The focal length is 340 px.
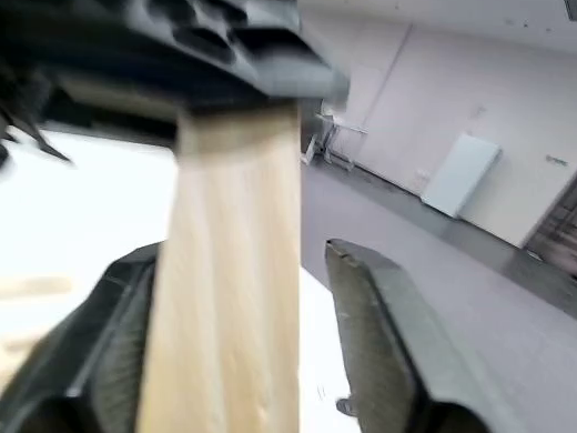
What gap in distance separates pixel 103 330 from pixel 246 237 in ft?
0.112

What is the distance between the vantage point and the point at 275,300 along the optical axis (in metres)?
0.074

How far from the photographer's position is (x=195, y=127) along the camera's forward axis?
79 millimetres

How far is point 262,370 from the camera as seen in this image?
6.9 cm

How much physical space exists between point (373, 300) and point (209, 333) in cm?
3.4

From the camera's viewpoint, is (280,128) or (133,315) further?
(280,128)

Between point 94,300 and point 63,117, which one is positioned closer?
point 94,300

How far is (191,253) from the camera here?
0.072m

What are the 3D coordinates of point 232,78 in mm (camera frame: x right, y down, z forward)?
(-13, -32, 77)

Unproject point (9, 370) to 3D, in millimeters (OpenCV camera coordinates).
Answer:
(-199, 110, 222)

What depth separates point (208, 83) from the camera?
0.078m

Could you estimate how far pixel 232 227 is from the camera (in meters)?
0.076

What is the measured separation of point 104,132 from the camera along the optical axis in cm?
9.8

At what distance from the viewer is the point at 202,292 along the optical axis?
0.071m

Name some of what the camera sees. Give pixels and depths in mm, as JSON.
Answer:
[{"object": "wooden bar", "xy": [229, 305], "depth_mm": 72}]

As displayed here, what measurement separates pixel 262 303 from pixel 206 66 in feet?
0.179

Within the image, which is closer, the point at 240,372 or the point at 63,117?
the point at 240,372
